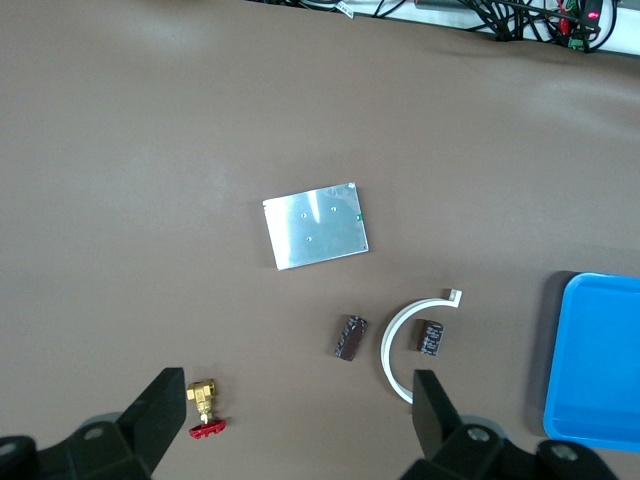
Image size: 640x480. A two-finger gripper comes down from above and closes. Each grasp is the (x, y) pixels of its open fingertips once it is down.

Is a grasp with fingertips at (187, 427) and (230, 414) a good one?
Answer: Yes

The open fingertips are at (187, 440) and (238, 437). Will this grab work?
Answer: No

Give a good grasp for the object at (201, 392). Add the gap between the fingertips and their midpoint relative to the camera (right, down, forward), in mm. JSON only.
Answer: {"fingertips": [[194, 407], [221, 402]], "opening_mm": 39, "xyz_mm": [-171, 240, 574]}

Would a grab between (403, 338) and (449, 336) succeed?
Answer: Yes

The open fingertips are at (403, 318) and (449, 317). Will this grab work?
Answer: No

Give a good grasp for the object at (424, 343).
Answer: [[419, 356], [435, 313]]

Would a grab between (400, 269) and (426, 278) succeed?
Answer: No

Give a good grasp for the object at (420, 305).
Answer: [[383, 318], [402, 328]]

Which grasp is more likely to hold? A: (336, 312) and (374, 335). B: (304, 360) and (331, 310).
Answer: A

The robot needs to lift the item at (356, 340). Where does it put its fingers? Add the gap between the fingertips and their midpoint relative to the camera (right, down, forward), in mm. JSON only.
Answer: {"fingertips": [[335, 329], [364, 342]], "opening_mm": 49, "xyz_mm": [40, 137, 580]}

